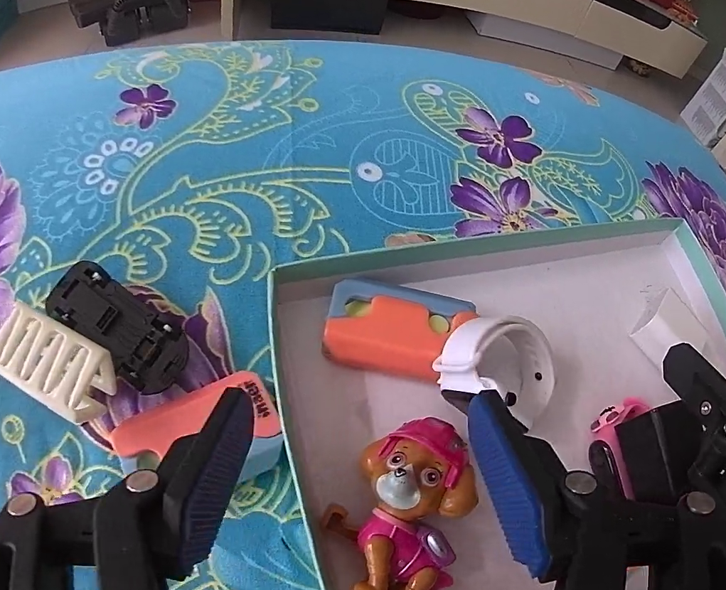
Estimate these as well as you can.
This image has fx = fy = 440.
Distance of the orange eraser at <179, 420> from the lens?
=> 158 millimeters
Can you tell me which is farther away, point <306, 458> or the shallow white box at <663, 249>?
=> the shallow white box at <663, 249>
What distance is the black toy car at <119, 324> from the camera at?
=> 168 millimeters
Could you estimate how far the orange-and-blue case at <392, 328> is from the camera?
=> 187 millimeters
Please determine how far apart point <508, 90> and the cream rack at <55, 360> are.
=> 355 millimeters
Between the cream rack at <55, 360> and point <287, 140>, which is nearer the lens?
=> the cream rack at <55, 360>
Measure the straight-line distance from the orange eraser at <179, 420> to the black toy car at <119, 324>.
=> 50 millimeters
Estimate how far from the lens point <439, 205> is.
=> 252 millimeters
